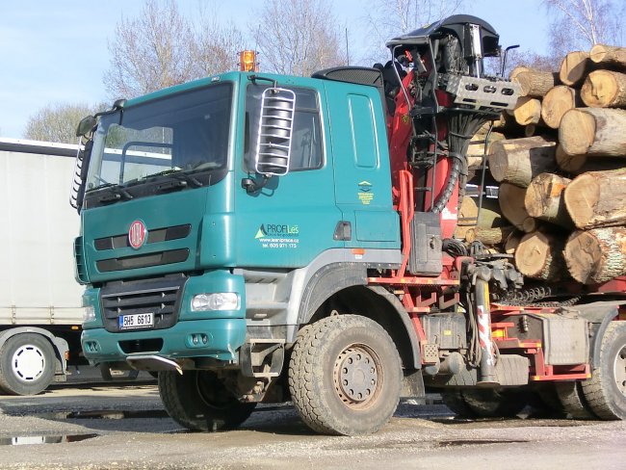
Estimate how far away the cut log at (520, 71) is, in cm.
1186.7
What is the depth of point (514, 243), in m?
11.617
